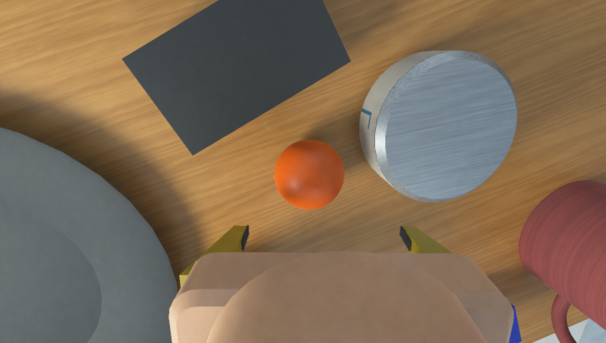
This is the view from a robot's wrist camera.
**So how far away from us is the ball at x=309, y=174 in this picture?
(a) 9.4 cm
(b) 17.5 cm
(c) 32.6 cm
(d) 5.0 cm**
b

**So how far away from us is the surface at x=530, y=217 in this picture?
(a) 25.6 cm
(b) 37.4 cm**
a

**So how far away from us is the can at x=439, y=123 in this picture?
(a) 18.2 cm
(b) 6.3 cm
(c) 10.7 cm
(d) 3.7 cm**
a

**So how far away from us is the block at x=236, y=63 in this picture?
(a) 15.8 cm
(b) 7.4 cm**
a

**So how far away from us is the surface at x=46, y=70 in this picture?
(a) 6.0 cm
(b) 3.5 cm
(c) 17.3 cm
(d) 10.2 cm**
c

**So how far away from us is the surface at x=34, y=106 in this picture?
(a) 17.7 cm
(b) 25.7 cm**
a

